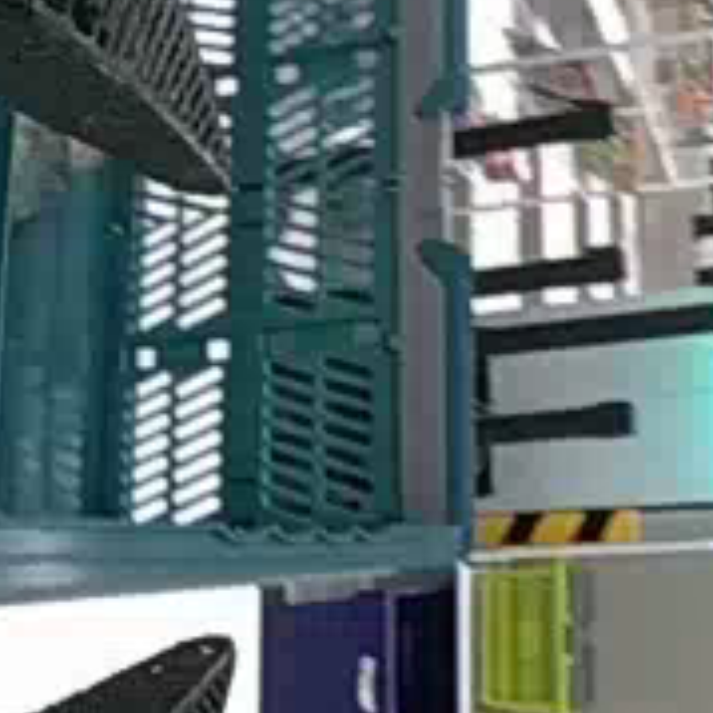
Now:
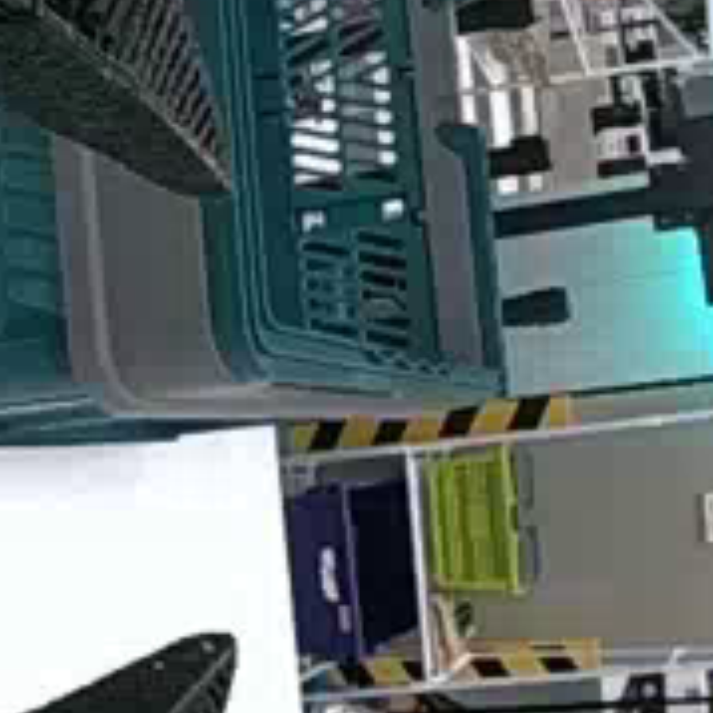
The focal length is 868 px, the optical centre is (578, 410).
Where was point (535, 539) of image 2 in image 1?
[590, 663]
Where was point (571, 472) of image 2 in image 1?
[633, 593]
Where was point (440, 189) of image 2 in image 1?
[416, 313]
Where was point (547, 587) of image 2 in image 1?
out of view
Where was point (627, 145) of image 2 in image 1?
out of view
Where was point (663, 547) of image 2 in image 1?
out of view
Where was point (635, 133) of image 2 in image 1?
out of view
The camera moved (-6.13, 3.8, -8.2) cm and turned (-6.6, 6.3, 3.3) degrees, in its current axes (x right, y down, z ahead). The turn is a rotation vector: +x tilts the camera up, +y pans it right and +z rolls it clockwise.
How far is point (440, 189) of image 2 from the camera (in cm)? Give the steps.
Same point in image 1: (416, 313)
Lens distortion: small
With the camera's turn undone = (416, 313) rotated by (6.6, -6.3, -3.3) degrees = (302, 219)
Parallax in x = 302 - 440 = -138 px
Pixels from centre = 302 - 578 = -276 px
Depth = (focal length * move right - pixels from centre * move ahead) / parallax = (868 * (-6.13) - (-276) * (-8.2)) / (-138) = (-5320.84 - 2263.2) / (-138) = -7584.04 / (-138) = 55.0 cm
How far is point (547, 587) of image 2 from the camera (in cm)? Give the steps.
Same point in image 1: out of view, so can't triangulate
Depth ~ 225.9 cm
